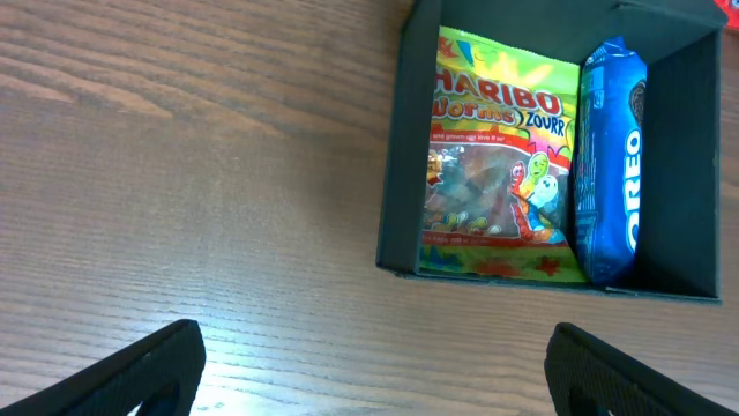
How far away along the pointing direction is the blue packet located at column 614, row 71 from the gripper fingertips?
21.3 cm
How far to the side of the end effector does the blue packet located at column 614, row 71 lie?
Right by 17.5 cm
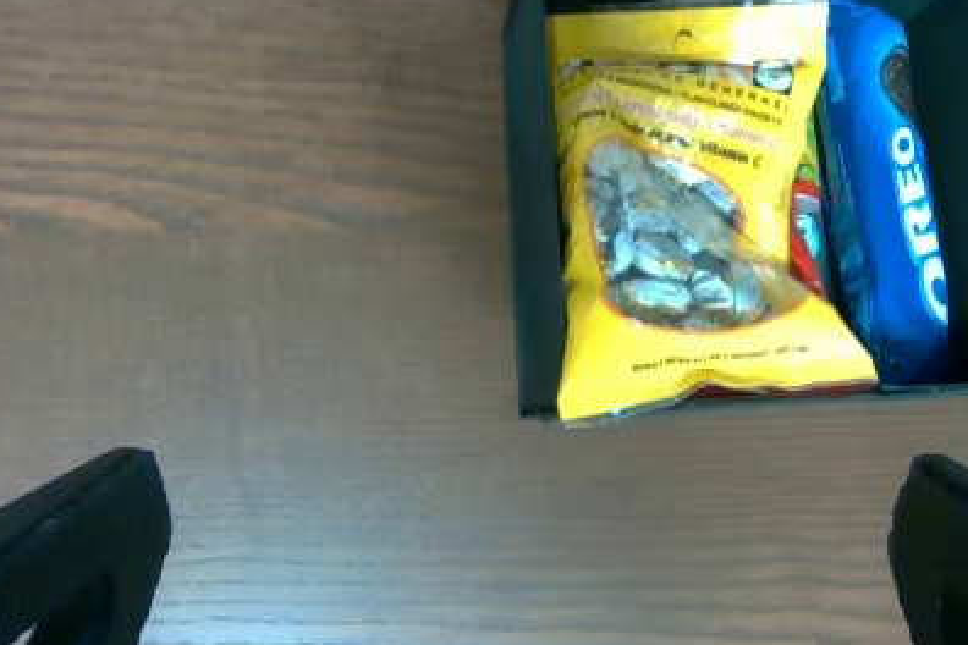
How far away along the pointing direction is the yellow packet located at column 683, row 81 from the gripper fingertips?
21.6 cm
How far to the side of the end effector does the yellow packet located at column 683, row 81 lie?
Right by 5.9 cm
